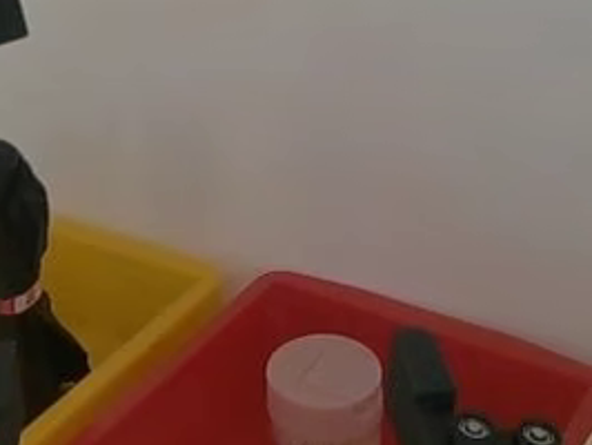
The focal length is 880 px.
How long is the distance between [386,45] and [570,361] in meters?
0.163

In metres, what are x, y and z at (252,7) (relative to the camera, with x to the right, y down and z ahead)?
(-0.022, -0.104, 0.422)

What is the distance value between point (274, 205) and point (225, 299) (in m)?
0.074

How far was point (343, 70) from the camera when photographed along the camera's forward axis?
0.417 m

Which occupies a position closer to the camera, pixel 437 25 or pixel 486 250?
pixel 437 25

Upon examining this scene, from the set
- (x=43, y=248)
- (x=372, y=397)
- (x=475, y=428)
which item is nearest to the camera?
(x=475, y=428)

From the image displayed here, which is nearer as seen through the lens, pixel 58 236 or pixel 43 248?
pixel 43 248

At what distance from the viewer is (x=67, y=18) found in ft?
1.553

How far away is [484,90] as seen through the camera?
0.393 m

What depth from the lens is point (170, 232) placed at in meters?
0.511

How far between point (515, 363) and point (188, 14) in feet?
0.752

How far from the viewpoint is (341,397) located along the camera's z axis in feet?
1.220

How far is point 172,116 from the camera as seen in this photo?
473 mm

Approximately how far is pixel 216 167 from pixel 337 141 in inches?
2.95

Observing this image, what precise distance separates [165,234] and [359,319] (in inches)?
5.15

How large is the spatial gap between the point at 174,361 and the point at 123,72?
165mm

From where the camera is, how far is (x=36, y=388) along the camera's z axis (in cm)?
44.4

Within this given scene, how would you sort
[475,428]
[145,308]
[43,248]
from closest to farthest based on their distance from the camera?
[475,428] → [43,248] → [145,308]

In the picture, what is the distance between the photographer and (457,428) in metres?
0.158

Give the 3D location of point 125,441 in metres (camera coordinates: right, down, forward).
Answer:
(-0.075, 0.096, 0.382)

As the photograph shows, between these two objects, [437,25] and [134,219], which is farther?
[134,219]

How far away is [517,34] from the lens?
375mm

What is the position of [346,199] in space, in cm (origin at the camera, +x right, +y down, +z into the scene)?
(2.4, -1.2, 44.8)
